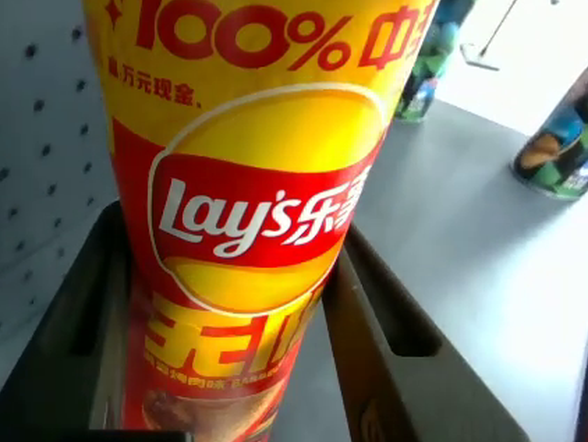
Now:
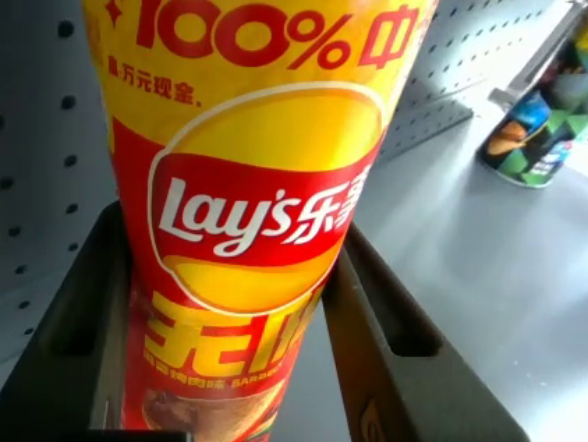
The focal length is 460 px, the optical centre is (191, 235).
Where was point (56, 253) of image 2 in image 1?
[10, 253]
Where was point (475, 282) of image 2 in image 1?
[375, 211]
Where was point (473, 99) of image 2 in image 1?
hidden
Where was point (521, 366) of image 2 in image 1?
[416, 271]
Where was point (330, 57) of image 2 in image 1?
on the gripper
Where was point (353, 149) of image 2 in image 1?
on the gripper
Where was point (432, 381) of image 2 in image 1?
on the gripper
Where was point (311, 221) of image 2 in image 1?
on the gripper
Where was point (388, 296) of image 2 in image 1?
on the gripper
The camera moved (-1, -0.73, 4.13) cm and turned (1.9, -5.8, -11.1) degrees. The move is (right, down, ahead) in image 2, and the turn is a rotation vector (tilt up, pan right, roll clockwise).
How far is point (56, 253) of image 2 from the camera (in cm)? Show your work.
Same point in image 1: (10, 253)
Lens distortion: small
Without the rotation = (10, 253) rotated by (-1.9, 5.8, 11.1) degrees = (60, 238)
Disparity in y = 238 - 253 = -15 px
Pixels from centre = 238 - 235 = 3 px
Depth = (focal length × move down - pixels from centre × move ahead) / disparity = (460 × (-0.73) - 3 × 4.13) / (-15) = (-335.8 - 12.39) / (-15) = -348.19 / (-15) = 23.2 cm
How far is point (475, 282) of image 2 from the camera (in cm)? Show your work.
Same point in image 1: (375, 211)
Lens distortion: small
Without the rotation = (375, 211) rotated by (-1.9, 5.8, 11.1) degrees = (431, 268)
Disparity in x = 431 - 475 = -44 px
Pixels from centre = 431 - 191 = 240 px
Depth = (focal length × move right - pixels from centre × move ahead) / disparity = (460 × (-1) - 240 × 4.13) / (-44) = (-460 - 991.2) / (-44) = -1451.2 / (-44) = 33.0 cm
